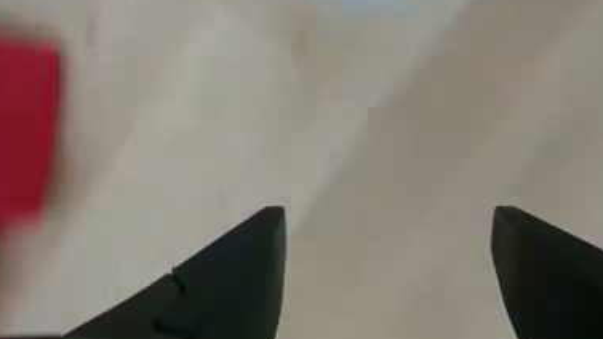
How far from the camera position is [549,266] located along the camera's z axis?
0.080 metres

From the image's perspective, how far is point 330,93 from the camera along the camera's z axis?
24.8cm

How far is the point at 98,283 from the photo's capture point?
0.934 feet

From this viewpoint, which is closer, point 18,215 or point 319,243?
point 18,215

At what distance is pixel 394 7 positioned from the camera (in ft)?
0.770

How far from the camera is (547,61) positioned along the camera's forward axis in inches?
9.38

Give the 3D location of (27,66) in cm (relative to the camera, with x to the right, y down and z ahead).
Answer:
(-12.1, -4.6, 23.8)

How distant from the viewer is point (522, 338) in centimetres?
9.2

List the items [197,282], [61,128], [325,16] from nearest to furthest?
[197,282], [325,16], [61,128]

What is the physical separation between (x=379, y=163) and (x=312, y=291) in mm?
79

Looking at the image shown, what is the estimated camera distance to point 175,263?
27.9 centimetres

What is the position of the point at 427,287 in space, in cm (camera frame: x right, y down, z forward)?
(6.8, 6.3, 27.7)

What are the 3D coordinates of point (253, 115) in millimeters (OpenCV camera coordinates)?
(-23, -26, 253)

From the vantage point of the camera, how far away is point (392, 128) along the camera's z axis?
252 millimetres

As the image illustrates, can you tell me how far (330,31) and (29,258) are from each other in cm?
19.4

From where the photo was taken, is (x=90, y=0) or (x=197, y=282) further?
(x=90, y=0)

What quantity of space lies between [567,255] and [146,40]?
0.215 metres

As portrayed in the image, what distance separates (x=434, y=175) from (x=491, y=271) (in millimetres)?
64

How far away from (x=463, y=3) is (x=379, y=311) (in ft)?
0.541

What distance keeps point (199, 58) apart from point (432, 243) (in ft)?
0.492

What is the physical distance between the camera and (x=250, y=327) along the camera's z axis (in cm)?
8.2

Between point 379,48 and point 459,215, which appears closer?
point 379,48

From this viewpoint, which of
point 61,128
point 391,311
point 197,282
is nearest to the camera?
point 197,282
